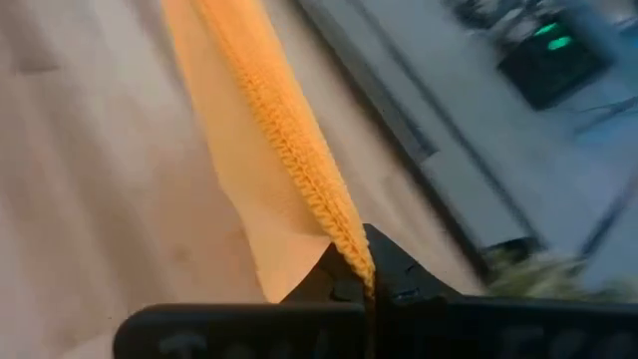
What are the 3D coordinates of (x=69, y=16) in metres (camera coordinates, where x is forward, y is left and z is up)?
(0.363, 0.284, 0.187)

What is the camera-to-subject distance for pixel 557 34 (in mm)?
2106

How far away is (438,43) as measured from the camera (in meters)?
2.227

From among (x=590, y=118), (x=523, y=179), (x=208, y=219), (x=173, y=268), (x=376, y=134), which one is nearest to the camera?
(x=173, y=268)

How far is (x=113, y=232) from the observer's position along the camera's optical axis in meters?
0.287

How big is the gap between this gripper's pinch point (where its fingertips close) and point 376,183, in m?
0.321

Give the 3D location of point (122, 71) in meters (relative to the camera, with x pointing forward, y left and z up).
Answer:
(0.358, 0.221, 0.123)

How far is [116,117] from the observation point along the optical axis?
334 mm

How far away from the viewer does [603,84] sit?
7.624 feet

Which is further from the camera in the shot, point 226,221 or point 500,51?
point 500,51

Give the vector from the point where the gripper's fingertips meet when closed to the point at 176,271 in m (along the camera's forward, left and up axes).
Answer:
(0.184, 0.141, -0.063)

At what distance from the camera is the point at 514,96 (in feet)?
7.570

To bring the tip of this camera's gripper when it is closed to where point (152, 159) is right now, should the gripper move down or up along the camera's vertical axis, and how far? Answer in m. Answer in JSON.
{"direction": "up", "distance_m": 0.042}

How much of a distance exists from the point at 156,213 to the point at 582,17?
2.749m

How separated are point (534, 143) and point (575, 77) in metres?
0.508

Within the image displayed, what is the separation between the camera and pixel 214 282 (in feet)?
0.988

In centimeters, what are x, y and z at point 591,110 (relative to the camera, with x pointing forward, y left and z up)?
(243.0, -205.6, 54.3)

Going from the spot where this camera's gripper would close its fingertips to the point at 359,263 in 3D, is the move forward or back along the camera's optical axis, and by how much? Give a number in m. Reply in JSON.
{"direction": "back", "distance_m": 0.032}

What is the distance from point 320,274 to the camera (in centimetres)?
7.0

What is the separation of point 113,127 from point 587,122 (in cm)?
314.3

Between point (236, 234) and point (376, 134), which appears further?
point (376, 134)

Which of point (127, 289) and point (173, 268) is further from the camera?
point (173, 268)

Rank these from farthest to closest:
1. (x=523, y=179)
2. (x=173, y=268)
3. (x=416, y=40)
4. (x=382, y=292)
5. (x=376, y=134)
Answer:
(x=416, y=40)
(x=523, y=179)
(x=376, y=134)
(x=173, y=268)
(x=382, y=292)

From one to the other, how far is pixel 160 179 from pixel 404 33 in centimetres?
217.6

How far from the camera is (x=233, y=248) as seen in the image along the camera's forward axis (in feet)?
1.051

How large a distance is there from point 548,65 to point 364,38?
1.318 m
